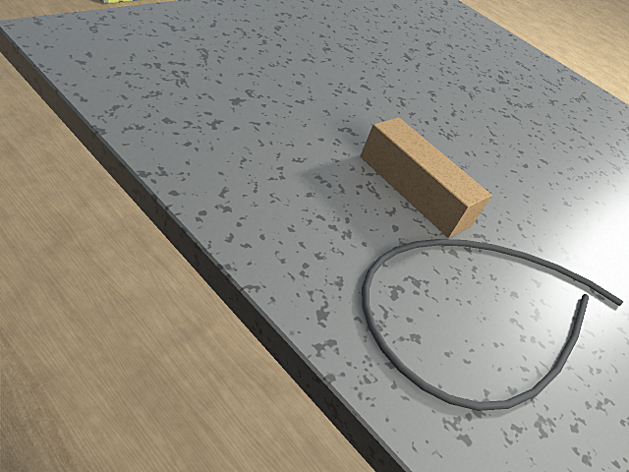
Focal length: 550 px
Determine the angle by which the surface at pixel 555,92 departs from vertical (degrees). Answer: approx. 90°
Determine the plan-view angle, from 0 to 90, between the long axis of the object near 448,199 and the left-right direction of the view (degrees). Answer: approx. 50°
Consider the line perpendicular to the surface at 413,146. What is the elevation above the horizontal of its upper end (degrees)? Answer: approx. 90°
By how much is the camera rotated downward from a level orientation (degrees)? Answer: approx. 43°
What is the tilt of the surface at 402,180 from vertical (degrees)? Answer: approx. 0°
